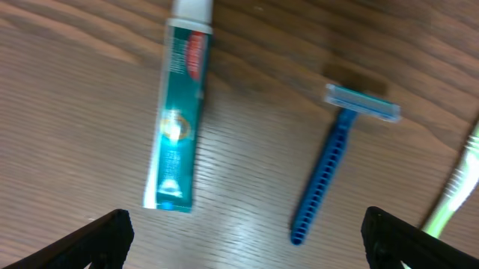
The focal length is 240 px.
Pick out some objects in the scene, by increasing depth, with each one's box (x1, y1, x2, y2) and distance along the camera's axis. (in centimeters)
- blue razor: [290, 84, 400, 245], 13.7 cm
- teal toothpaste tube: [143, 0, 213, 212], 16.0 cm
- green white toothbrush: [422, 123, 479, 238], 16.3 cm

